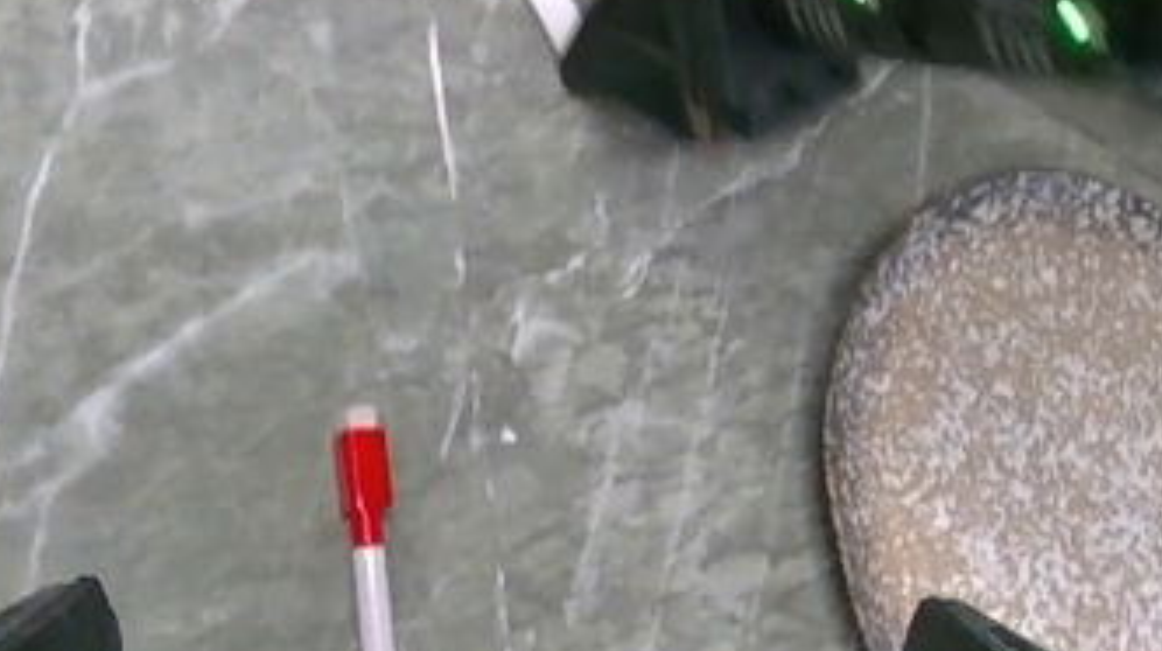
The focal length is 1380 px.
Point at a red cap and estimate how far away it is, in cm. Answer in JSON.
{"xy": [362, 449], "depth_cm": 38.4}
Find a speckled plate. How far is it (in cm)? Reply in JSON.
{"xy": [1076, 442], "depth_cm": 52.3}
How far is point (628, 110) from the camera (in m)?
0.47
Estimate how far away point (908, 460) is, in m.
0.48
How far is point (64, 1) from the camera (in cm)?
38.6
